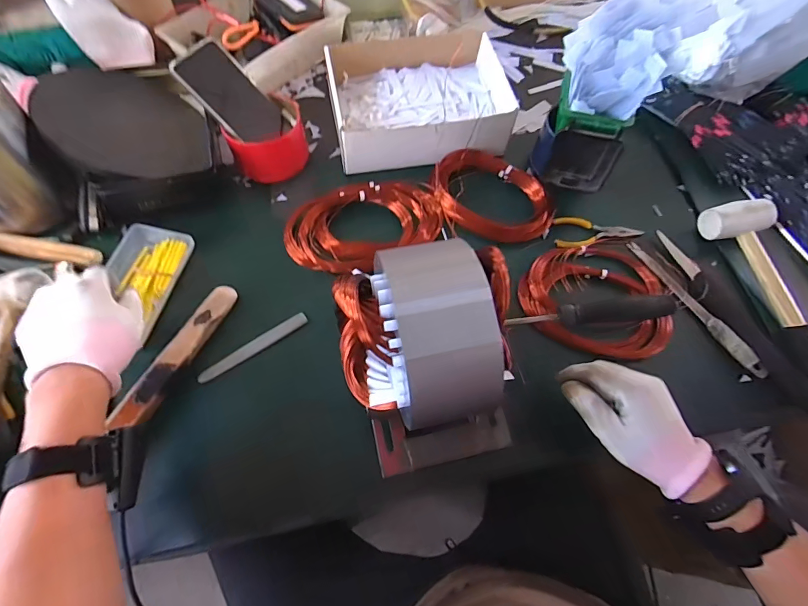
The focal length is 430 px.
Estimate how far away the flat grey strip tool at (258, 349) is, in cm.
49.0
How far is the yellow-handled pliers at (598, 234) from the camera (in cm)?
56.7
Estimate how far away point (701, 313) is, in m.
0.521
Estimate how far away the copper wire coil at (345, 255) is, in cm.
55.0
